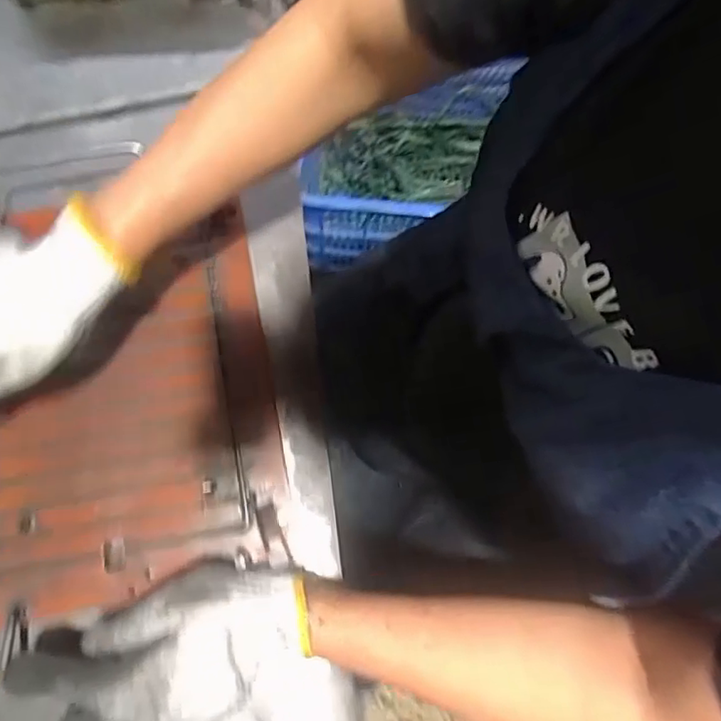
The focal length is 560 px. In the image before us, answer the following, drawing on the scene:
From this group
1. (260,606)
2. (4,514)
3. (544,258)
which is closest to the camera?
(544,258)

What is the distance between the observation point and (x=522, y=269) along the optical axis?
0.919 ft

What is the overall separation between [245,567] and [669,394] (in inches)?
10.35

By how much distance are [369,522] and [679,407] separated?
48.2 centimetres

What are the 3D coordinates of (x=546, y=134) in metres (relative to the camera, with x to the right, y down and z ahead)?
(0.084, -0.105, 0.258)

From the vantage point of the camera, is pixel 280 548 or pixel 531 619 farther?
pixel 280 548

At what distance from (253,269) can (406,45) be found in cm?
20.5

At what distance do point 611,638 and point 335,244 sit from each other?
867 mm

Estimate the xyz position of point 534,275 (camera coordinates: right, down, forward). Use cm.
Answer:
(8.2, -4.2, 27.3)

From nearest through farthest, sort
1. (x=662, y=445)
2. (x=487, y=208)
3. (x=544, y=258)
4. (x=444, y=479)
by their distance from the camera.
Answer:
1. (x=662, y=445)
2. (x=544, y=258)
3. (x=487, y=208)
4. (x=444, y=479)

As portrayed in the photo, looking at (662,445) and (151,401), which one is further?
(151,401)

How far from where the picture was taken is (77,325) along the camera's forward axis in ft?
0.998

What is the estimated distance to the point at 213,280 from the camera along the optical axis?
1.405ft

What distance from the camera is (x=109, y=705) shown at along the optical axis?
12.54 inches

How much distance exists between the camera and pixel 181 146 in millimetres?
322

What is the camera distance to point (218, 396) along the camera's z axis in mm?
413

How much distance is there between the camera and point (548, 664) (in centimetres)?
30.7

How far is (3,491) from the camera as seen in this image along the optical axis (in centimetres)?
38.2

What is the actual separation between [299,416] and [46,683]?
225 millimetres

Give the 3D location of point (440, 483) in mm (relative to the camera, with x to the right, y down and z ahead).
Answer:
(69, 109, 527)

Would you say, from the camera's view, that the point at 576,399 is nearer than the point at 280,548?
Yes

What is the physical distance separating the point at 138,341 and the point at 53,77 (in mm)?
284

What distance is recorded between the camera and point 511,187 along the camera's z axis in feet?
0.915
